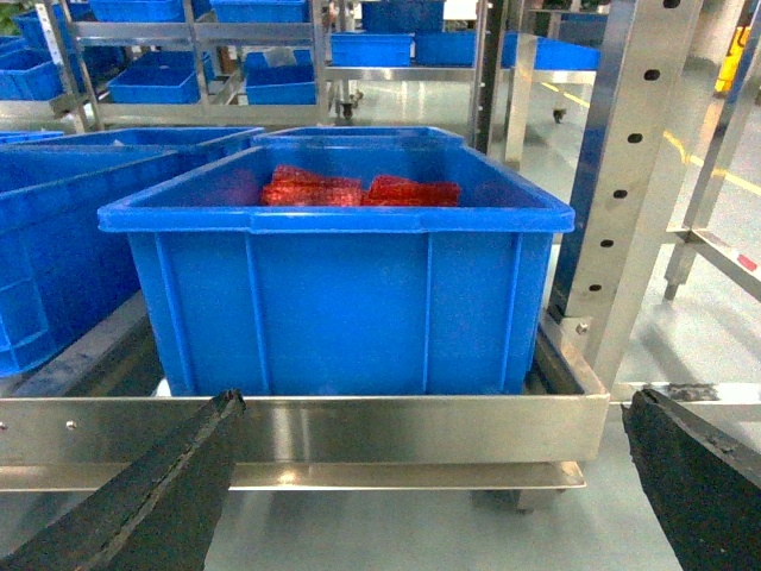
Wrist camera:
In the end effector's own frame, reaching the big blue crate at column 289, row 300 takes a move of 0.09 m to the left, 0.12 m down and 0.24 m forward.
